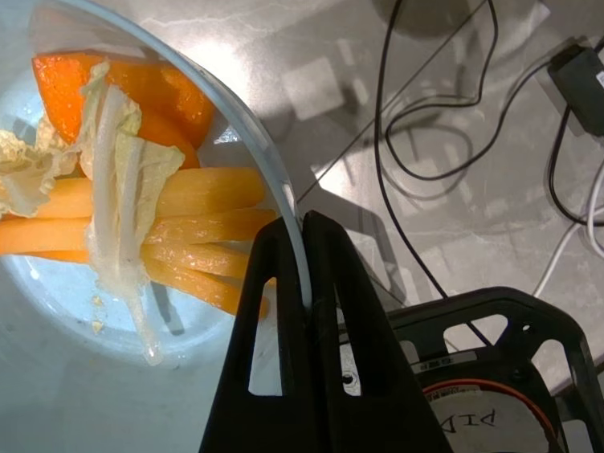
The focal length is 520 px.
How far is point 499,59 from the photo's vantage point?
2.299 feet

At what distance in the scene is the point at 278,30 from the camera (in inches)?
27.27

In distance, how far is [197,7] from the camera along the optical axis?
2.246ft

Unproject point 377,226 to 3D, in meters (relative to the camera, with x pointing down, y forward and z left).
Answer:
(0.002, 0.783, -0.111)

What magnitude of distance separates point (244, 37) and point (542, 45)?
0.382 metres

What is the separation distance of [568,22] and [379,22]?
232 mm

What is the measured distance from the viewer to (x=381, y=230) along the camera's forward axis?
30.86 inches

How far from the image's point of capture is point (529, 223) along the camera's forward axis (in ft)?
2.557

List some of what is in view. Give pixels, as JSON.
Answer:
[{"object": "scraps", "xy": [128, 226]}]

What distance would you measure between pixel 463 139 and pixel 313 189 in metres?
0.217

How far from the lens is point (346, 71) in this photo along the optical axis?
70.9 cm

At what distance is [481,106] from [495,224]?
0.569 feet

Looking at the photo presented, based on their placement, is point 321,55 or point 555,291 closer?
point 321,55

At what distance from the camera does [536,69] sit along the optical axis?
0.704m

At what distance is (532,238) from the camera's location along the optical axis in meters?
0.788

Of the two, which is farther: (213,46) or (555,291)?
(555,291)

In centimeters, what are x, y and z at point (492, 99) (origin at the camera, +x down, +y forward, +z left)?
(-16.7, 71.8, -25.1)
